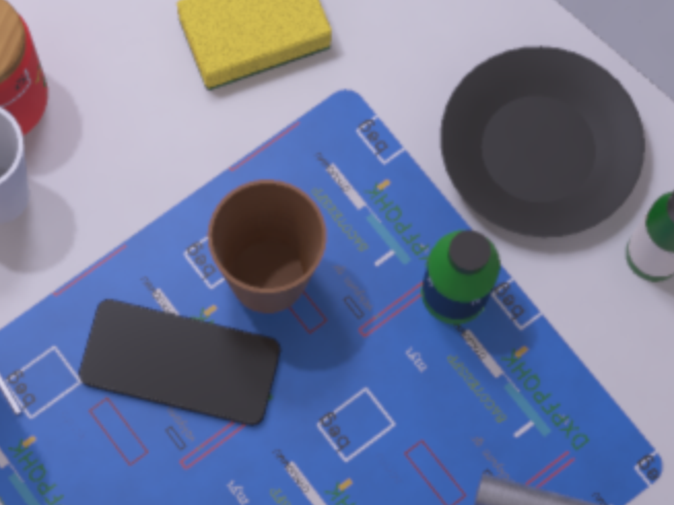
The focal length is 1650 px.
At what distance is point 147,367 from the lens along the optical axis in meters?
1.25

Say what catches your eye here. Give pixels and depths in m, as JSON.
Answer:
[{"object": "sponge", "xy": [254, 23], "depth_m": 1.318}, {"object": "plate", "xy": [543, 141], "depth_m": 1.326}, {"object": "bottle", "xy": [460, 277], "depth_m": 1.198}, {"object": "cup", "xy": [266, 242], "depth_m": 1.292}]

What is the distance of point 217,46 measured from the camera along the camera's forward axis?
51.62 inches

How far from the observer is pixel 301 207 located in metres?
1.22

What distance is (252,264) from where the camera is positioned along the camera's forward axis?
1.29 meters

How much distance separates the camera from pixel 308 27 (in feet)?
4.33

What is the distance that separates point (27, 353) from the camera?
1.26 meters

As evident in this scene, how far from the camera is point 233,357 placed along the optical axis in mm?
1258
